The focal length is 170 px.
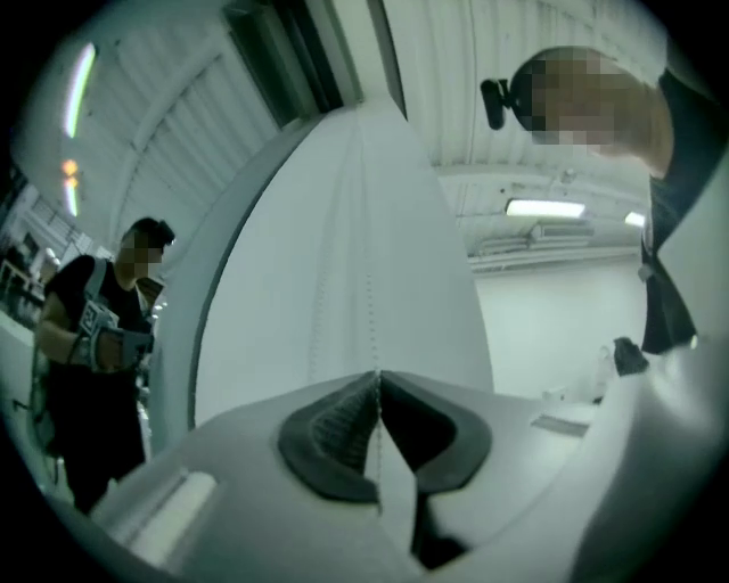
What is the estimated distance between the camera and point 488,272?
7.652 ft

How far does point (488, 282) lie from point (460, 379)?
2785 mm

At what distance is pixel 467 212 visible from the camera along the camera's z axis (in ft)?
5.82

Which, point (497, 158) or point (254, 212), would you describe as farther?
point (497, 158)

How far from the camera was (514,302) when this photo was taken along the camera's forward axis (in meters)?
2.09

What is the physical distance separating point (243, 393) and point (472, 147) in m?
1.94

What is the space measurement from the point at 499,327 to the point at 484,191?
1.76m

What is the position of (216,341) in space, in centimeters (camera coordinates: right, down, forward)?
(-19.6, 6.6, 17.0)

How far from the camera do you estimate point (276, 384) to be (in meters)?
0.14

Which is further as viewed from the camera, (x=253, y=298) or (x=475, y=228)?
(x=475, y=228)

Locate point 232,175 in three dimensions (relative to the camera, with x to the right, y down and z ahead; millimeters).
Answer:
(-1416, -1174, 1285)

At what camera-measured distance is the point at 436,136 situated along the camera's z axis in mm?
1064

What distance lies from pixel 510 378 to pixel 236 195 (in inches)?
116.61

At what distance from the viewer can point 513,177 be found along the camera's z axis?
111.1 centimetres

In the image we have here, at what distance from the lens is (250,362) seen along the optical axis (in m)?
0.15

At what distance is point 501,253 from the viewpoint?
6.709 feet

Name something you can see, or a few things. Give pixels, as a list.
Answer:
- bead cord [373,330]
